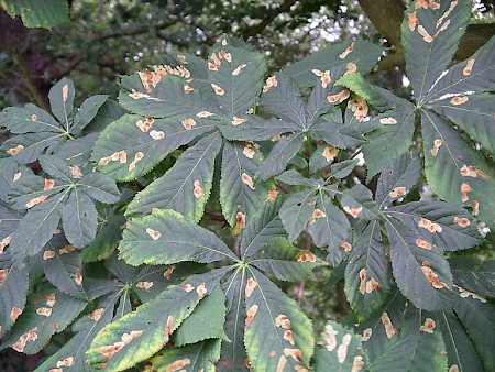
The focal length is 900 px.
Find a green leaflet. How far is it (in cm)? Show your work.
Pixel: (142, 143)
Opposite edges: (92, 160), (210, 123)
Size in the image = √((210 − 92)² + (160 − 123)²) = 124 px
Actual size ≈ 16.0 cm
Distance = focal length × actual size ÷ size in the image = 900 × 16.0 ÷ 124 = 116.1 cm
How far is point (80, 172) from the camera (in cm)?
119.8
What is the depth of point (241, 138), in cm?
115.8
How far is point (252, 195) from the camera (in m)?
1.14
